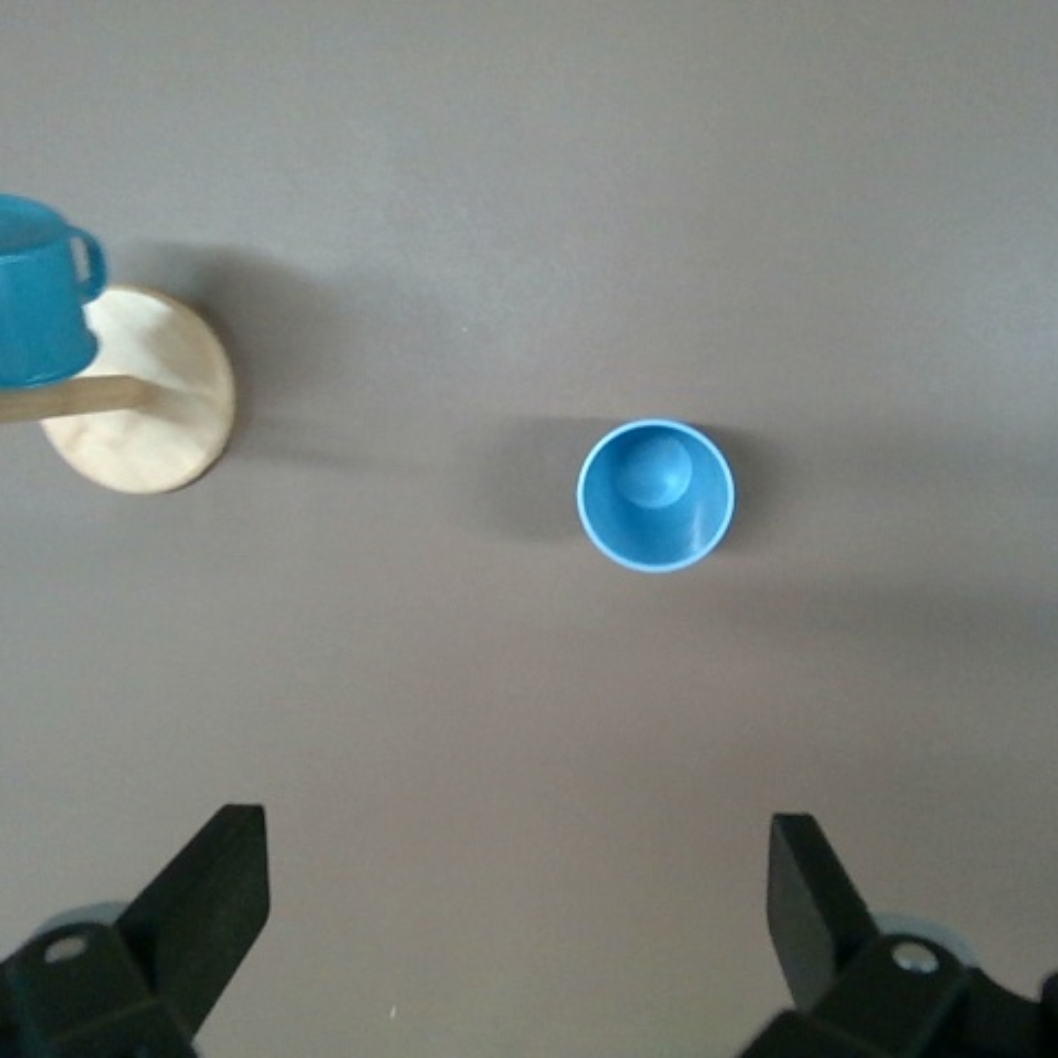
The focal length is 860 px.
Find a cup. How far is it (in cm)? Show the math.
Location: (5, 287)
Edges: (4, 195), (4, 386)
Size in pixels = 386 - 195 = 191 px
Real size ≈ 9.1 cm
Depth = focal length · real size / size in pixels = 860 · 9.1 / 191 = 41.0 cm
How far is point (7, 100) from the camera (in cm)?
51.9
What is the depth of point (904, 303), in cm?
50.4
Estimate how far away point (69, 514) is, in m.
0.575
